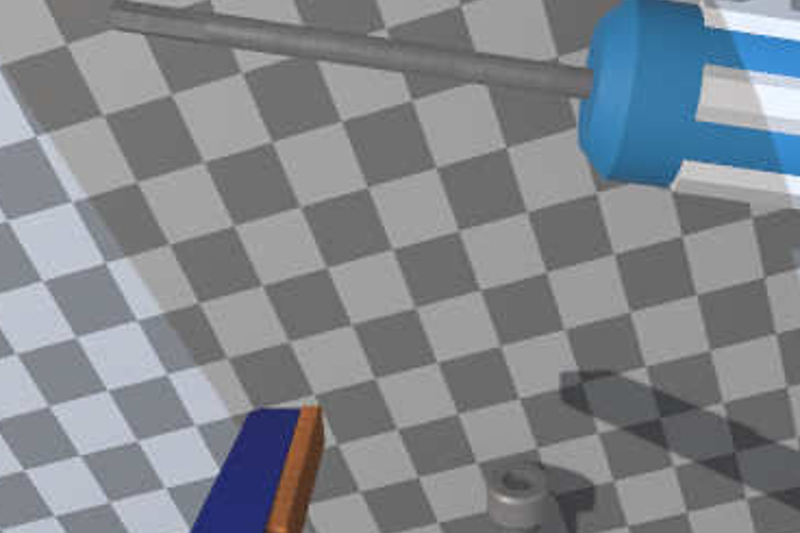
In the approach direction, what's the distance between the fingertips and the bolt, in centimeters?
2.4 cm ahead.
Is the bolt within 2 cm of the gripper's line of approach? Return a boolean.
False
Which way is point [211, 340], left or right of the gripper jaws?
Confirmed: left.
Is the gripper lined up with point [142, 360] to within 4 cm? Return a boolean.
False
Ignoring left-right and up-down, how far ahead of the fingers along the tool axis is point [211, 340], in centimeters?
Approximately 3.2 cm.
From the tips of the fingers, how far is it to point [683, 514], in centimeters?
Estimated at 5.3 cm.
